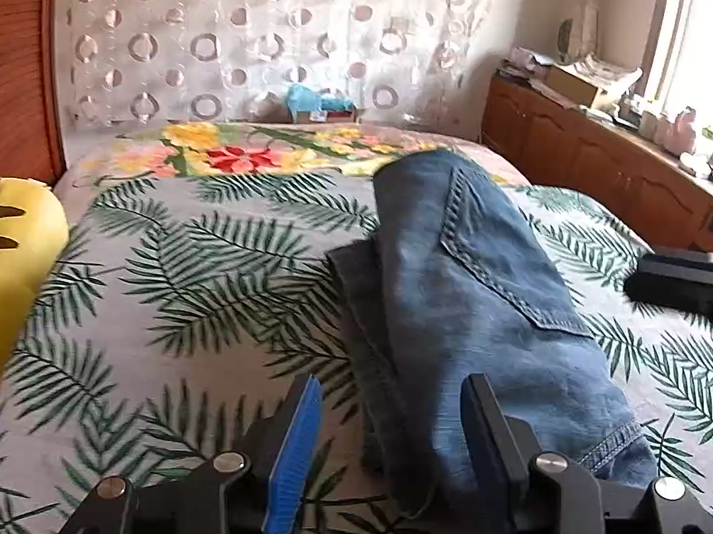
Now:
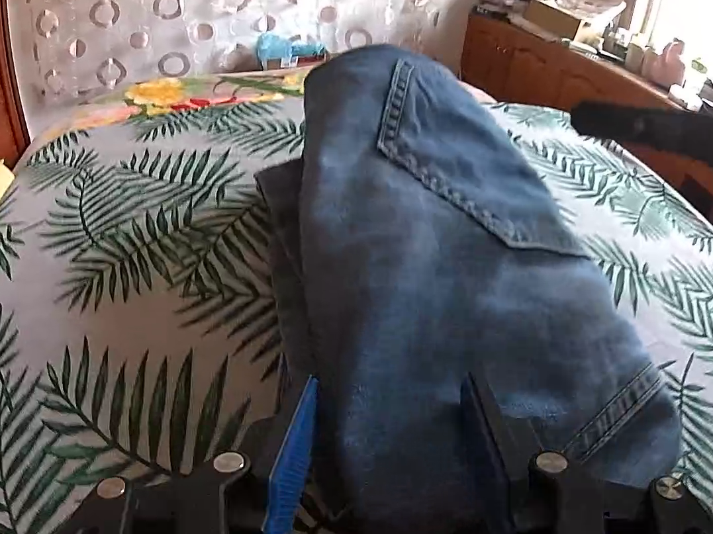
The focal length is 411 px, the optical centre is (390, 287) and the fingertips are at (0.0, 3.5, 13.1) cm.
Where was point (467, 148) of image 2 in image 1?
[506, 247]
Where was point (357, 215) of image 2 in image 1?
[430, 299]
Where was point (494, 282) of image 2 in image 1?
[527, 351]
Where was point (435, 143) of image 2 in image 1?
[483, 243]
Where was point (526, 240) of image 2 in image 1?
[549, 323]
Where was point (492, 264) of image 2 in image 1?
[526, 338]
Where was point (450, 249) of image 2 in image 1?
[497, 326]
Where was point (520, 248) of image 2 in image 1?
[545, 329]
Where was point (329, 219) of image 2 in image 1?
[409, 300]
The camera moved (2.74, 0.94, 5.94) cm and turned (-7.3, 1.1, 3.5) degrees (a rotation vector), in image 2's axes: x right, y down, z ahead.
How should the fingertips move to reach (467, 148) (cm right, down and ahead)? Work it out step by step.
In image 1: (506, 247)
Lens distortion: too large to triangulate
Depth ≈ 19.5 cm
Right of the camera ≈ 3.9 cm
Down from the camera ≈ -7.0 cm
Offset = (right, down, depth) - fingertips = (3.9, -7.0, 19.5) - (0.0, 3.5, 13.1) = (3.9, -10.5, 6.4) cm
Between the fingers? no
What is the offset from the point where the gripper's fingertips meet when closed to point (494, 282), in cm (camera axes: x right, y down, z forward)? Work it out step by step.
In image 1: (527, 351)
Lens distortion: too large to triangulate
Depth ≈ 15.0 cm
Right of the camera = (x - centre x) × depth / focal length = (494 - 390) × 15.0 / 411 = 3.8 cm
Down from the camera = (y - centre y) × depth / focal length = (282 - 287) × 15.0 / 411 = -0.2 cm
Offset = (right, down, depth) - fingertips = (3.8, -0.2, 15.0) - (0.0, 3.5, 13.1) = (3.8, -3.7, 1.9) cm
Between the fingers? no
